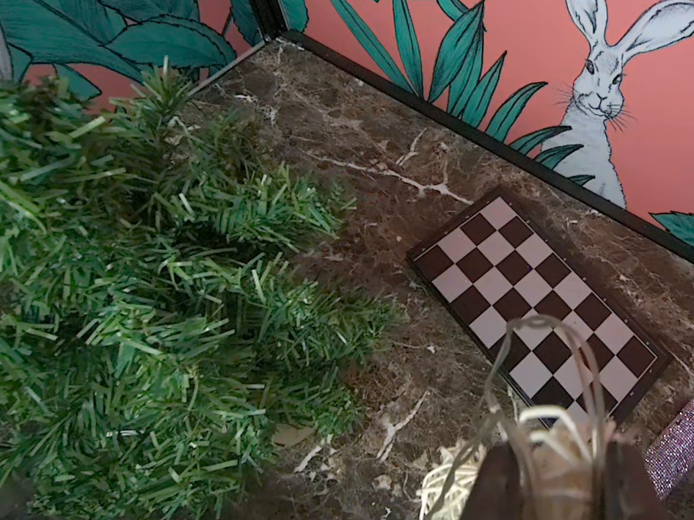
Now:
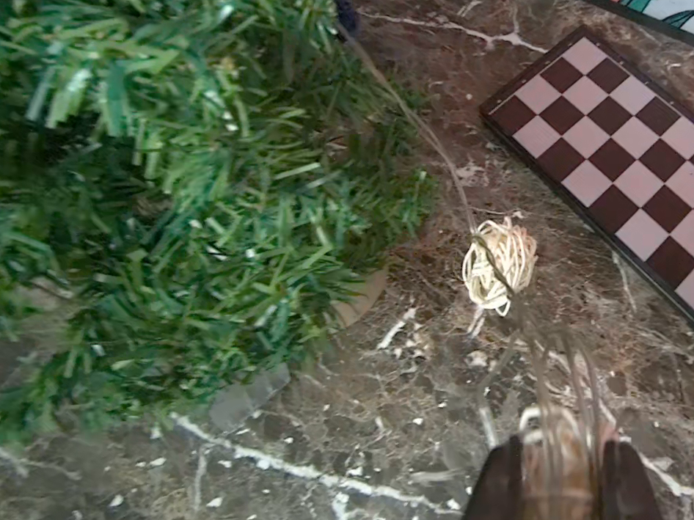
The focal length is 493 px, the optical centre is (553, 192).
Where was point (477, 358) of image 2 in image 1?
[383, 481]
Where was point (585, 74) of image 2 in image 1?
[497, 229]
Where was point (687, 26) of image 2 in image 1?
[587, 185]
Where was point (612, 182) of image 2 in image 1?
[510, 327]
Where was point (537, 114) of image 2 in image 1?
[454, 262]
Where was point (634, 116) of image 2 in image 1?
[533, 269]
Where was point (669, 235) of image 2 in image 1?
[552, 375]
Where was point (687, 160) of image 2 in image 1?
[572, 310]
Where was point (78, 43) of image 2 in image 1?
[128, 302]
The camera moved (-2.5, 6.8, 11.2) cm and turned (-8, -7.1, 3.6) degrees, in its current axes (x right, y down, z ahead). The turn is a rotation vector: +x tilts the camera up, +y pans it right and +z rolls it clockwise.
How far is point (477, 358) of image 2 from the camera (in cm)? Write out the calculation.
Match in image 1: (383, 481)
Lens distortion: small, but non-square pixels can throw off triangulation
Depth ~ 39.0 cm
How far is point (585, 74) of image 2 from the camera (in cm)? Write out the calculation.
Match in image 1: (497, 229)
Lens distortion: small, but non-square pixels can throw off triangulation
Depth ~ 48.0 cm
